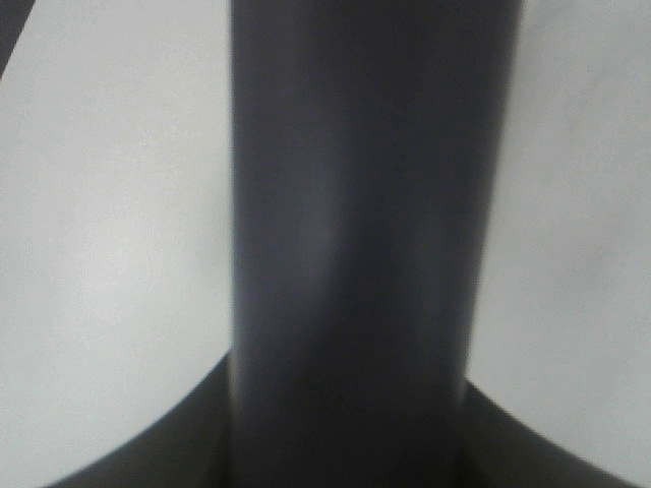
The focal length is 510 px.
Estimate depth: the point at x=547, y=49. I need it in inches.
~7.8 in.
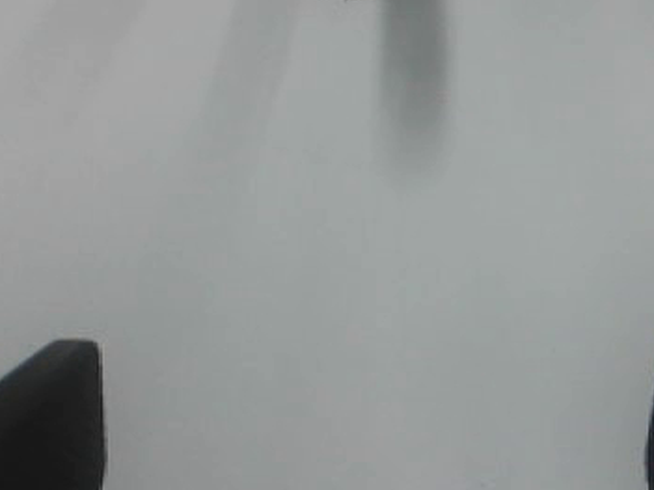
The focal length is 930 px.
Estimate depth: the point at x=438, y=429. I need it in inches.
~14.0 in.
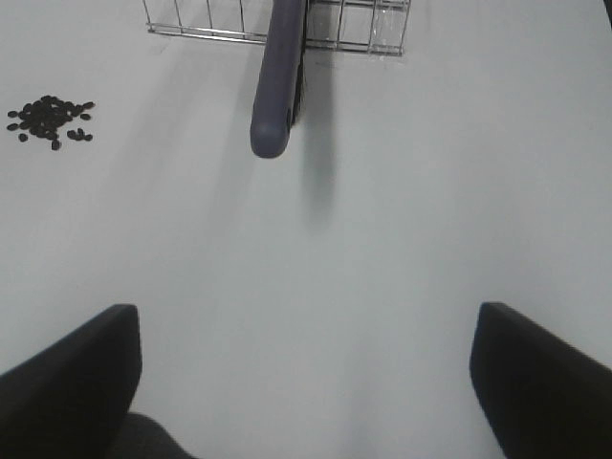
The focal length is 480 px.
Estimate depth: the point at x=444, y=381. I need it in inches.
~15.0 in.
